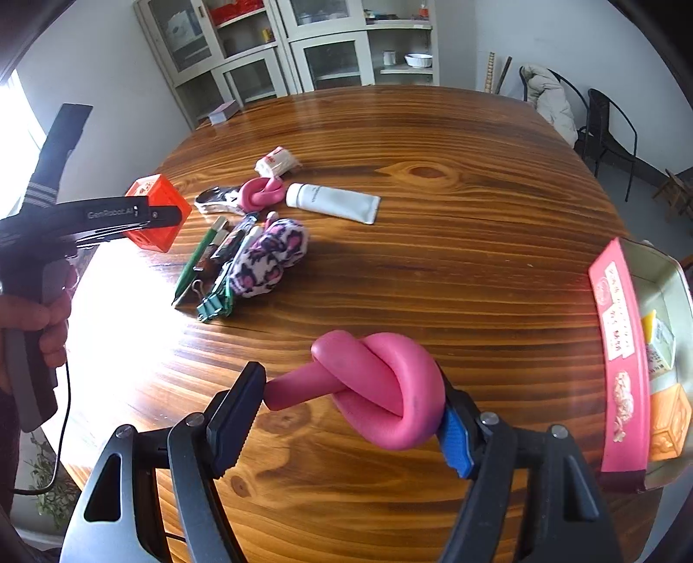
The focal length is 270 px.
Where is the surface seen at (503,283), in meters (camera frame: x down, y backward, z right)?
(-0.012, -0.213, 0.151)

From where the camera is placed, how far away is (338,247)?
26.3 cm

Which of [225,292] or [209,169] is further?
[209,169]

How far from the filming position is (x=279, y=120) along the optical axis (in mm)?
485

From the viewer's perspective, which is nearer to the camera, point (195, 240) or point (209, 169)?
point (195, 240)

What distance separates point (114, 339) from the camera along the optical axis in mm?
260

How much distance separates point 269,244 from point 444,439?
20.1 cm

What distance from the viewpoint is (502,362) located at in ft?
0.589

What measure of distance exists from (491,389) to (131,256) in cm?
51.4

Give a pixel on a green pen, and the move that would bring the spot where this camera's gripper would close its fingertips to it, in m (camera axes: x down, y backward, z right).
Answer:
[190, 268], offset (-0.067, -0.136, -0.169)

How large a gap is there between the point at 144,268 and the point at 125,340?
114 millimetres

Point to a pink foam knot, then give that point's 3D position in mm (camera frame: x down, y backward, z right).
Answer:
[381, 386], at (35, -98, 16)

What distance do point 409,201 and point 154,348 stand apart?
33.4cm

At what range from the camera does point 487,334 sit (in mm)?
193

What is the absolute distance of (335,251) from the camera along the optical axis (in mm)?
261

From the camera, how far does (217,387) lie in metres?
0.209

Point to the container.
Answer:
(624, 347)

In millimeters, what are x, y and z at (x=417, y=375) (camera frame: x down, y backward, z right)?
(29, -91, 28)

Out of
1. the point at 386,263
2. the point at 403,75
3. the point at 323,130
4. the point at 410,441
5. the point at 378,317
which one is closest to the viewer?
the point at 410,441

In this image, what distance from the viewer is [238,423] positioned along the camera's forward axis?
82 mm
